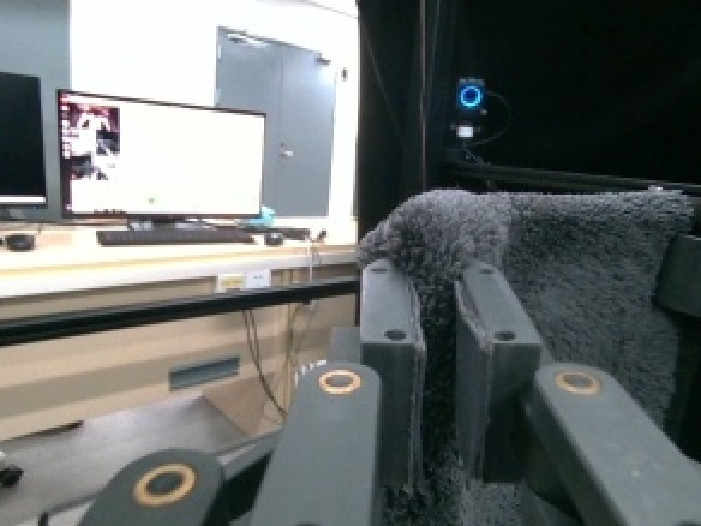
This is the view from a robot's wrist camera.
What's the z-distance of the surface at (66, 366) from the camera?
Around 1.29 m
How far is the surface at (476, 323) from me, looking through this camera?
Around 0.08 m
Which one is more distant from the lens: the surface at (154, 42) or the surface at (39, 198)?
The surface at (154, 42)
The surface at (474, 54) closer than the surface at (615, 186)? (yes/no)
No
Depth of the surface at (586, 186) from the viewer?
Around 1.18 m
